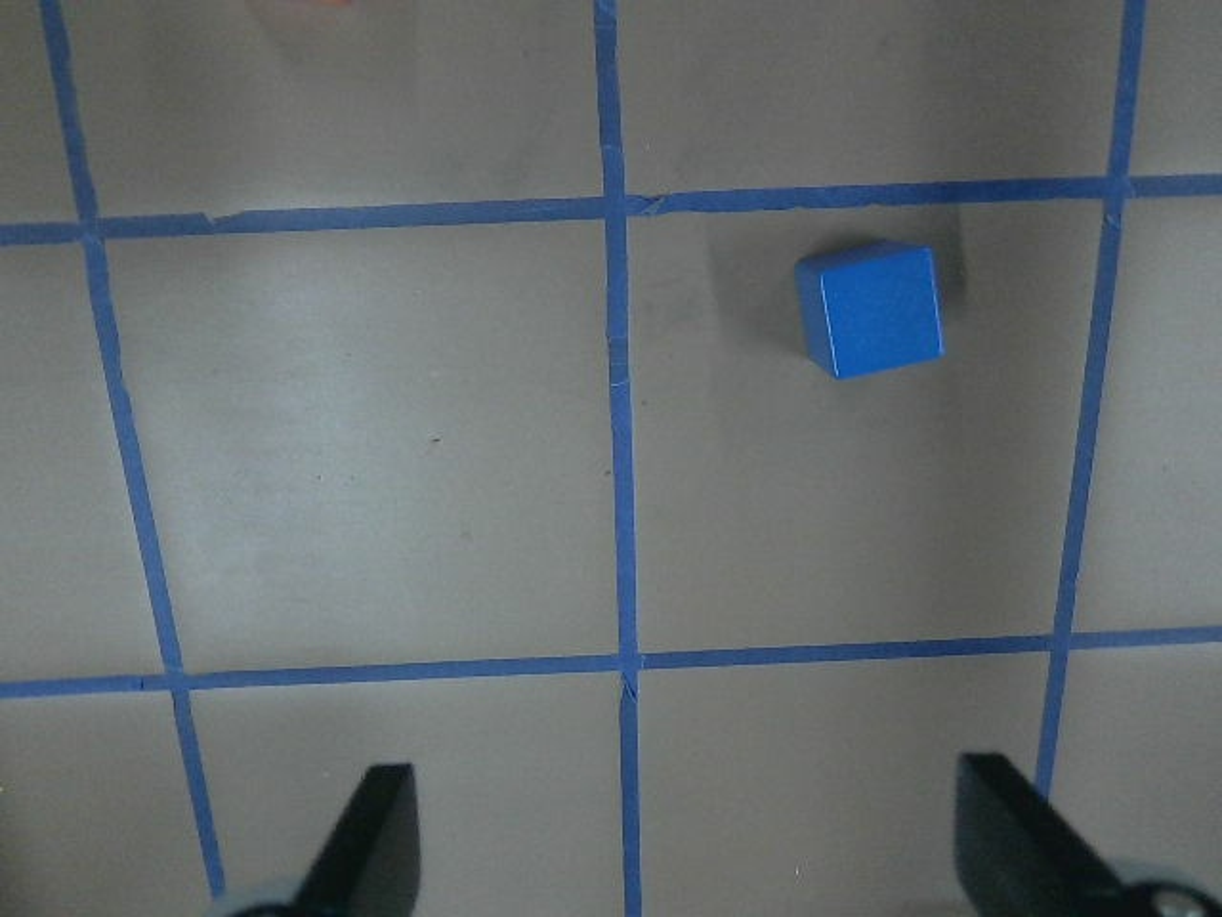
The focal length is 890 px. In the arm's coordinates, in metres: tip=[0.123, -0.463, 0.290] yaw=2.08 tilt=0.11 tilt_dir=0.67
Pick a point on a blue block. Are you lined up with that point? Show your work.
Blue block: pixel (867, 297)
Spot straight below the gripper: (628, 444)
Error right in the image ≈ 0.103 m
Error up in the image ≈ 0.073 m
Image right, in the arm's axes = (cos(yaw), sin(yaw)) = (cos(2.08), sin(2.08)) = (-0.487, 0.873)
Image up, in the arm's axes = (-sin(yaw), cos(yaw)) = (-0.873, -0.487)
Move = error right · image right + error up · image up = 0.103 · (-0.487, 0.873) + 0.073 · (-0.873, -0.487) = (-0.114, 0.054) m
New position = tip + move = (0.123, -0.463) + (-0.114, 0.054) = (0.009, -0.409) m
Distance to move = √((-0.114)² + 0.054²) = 0.126 m
Lined up (within 0.02 m)? 0.126 ≥ 0.02, so no
